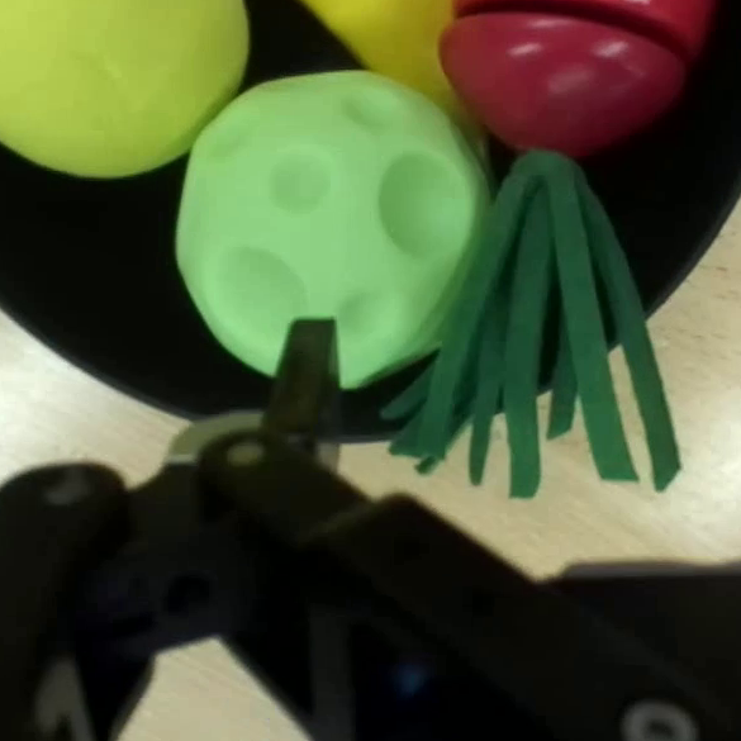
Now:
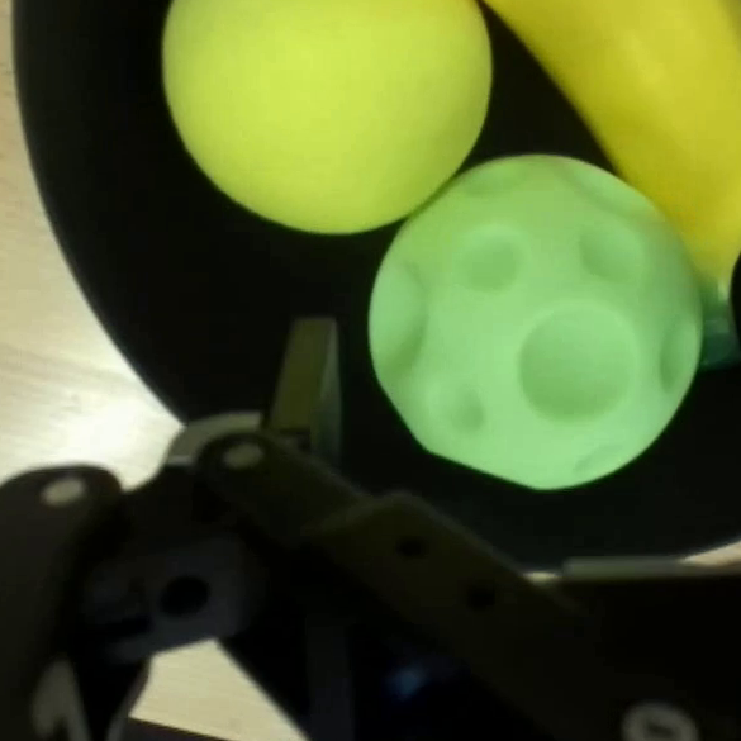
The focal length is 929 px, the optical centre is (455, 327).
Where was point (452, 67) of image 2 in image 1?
out of view
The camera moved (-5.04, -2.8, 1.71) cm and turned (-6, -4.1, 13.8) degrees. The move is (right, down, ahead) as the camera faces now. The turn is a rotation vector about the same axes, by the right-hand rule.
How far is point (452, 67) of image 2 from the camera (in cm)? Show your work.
Match in image 1: out of view, so can't triangulate
Depth ≈ 15.6 cm
